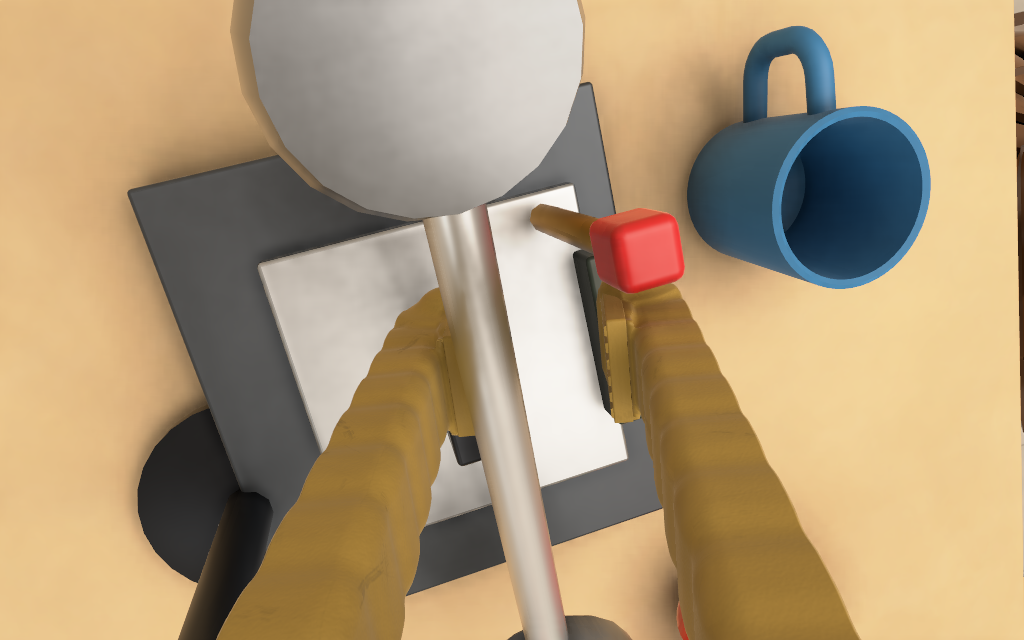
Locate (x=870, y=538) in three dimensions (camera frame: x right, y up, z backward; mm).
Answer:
(226, -138, -435)

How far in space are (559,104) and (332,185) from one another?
0.05 meters

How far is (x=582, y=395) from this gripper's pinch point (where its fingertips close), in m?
0.10

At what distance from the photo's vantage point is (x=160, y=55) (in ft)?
0.94

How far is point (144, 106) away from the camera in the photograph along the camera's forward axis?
0.29m

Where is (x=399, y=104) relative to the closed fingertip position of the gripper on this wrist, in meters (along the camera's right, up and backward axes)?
(-0.033, 0.052, 0.090)

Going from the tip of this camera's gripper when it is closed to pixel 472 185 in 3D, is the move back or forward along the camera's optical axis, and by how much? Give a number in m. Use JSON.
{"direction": "back", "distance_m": 0.078}

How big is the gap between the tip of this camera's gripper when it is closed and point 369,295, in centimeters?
9.5

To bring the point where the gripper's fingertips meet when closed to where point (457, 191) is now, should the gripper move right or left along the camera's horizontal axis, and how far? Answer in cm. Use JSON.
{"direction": "left", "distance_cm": 2.2}

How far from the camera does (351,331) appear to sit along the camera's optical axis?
297mm

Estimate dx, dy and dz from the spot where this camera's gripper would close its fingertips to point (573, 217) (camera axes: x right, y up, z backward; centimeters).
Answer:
(1.2, 4.3, -1.0)

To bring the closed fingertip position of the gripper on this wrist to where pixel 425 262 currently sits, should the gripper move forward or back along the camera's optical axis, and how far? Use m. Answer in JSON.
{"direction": "forward", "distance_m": 0.064}

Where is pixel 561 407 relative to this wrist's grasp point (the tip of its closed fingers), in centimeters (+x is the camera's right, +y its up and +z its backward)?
(1.4, -3.5, -9.4)

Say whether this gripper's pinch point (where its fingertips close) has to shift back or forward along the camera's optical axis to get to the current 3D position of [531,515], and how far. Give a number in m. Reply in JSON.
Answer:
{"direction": "back", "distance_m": 0.021}

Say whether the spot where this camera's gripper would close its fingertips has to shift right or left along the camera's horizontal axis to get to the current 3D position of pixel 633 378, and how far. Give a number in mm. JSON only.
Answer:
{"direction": "right", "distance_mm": 25}

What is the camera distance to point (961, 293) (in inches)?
15.99

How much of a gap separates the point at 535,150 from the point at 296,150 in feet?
0.17

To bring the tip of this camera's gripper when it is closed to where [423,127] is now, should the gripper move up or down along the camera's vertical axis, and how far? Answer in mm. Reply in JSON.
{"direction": "up", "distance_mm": 48}

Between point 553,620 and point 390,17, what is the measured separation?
19.8 cm

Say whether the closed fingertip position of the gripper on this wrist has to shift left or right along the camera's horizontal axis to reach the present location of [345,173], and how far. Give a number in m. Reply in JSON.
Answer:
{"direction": "left", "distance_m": 0.045}
